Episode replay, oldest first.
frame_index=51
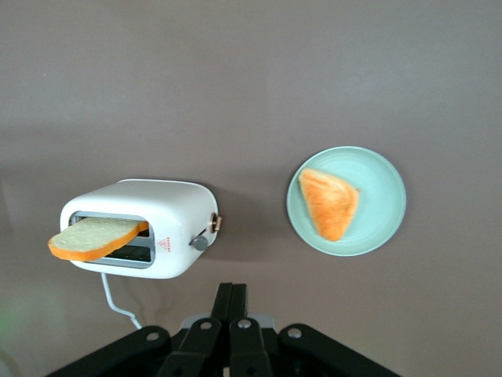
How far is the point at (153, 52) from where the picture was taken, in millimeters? 562
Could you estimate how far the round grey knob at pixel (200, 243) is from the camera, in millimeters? 465
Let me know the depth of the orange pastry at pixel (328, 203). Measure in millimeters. 520
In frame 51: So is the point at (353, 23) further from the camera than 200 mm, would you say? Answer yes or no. yes
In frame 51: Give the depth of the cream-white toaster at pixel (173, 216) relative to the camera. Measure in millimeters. 447
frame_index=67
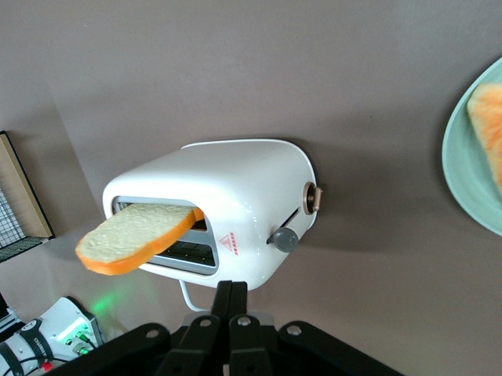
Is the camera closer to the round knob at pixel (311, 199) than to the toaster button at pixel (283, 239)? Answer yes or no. no
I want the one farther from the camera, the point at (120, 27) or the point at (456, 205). point at (120, 27)
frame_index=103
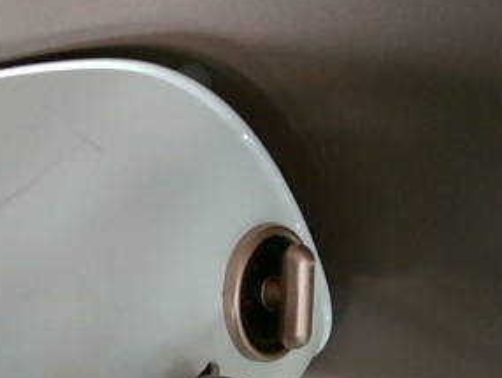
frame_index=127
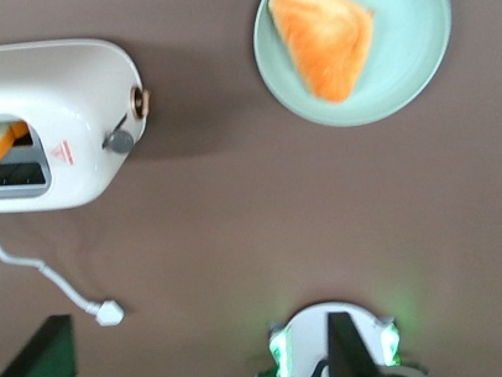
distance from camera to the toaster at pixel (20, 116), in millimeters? 403
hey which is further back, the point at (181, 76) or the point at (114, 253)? point at (114, 253)
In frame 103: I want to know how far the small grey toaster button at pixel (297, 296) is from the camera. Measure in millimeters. 192
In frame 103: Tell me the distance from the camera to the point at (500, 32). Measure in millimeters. 160
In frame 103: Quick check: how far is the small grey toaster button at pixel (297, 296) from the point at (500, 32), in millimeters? 87
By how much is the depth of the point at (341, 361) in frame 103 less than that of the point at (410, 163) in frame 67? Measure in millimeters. 56
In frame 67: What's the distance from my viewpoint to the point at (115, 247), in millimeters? 283
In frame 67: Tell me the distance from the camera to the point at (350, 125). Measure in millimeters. 348
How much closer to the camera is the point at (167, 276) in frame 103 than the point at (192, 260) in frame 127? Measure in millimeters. 520
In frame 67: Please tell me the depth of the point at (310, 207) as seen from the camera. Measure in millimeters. 359
